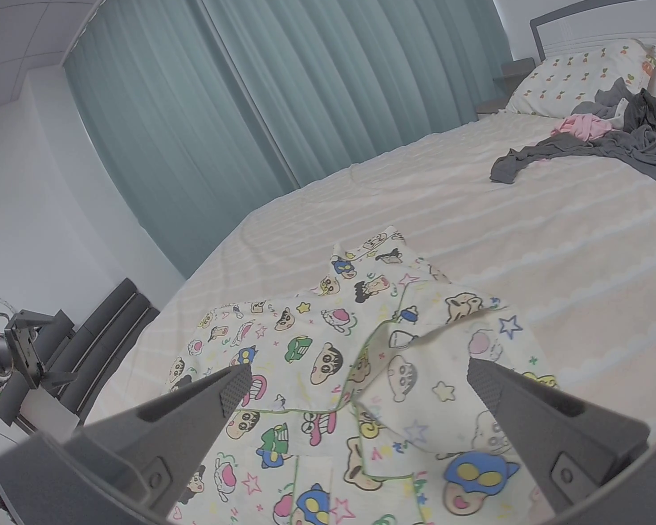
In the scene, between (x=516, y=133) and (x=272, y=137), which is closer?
(x=516, y=133)

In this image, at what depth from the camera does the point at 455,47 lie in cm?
93.2

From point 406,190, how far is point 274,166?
120.9cm

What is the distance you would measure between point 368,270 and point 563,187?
0.40 meters

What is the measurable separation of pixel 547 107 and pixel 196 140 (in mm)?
2050

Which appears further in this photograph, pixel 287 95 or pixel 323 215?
pixel 287 95

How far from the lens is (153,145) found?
1.48 metres

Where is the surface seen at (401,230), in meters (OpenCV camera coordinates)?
(0.145, -0.063, 0.438)

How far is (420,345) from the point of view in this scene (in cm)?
21.6

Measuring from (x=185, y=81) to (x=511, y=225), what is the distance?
78.26 inches

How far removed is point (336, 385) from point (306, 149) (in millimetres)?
1486

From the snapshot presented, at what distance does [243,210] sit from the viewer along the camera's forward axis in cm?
175.7

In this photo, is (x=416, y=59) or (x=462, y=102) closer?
(x=416, y=59)

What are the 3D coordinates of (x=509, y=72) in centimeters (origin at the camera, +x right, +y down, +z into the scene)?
(106.0, -113.9, 85.6)

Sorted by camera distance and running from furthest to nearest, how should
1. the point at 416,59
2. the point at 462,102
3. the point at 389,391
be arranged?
the point at 462,102
the point at 416,59
the point at 389,391

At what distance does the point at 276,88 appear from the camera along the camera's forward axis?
1.22 metres

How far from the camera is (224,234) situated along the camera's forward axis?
1914 millimetres

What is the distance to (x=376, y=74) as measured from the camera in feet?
3.62

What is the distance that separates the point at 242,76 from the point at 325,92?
0.56 meters

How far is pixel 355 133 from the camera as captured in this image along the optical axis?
1329mm

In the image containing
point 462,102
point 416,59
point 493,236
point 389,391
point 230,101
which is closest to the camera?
point 389,391

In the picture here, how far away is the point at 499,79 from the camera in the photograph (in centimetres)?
95.9

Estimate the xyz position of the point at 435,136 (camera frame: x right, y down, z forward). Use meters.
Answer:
(0.530, -0.635, 0.983)
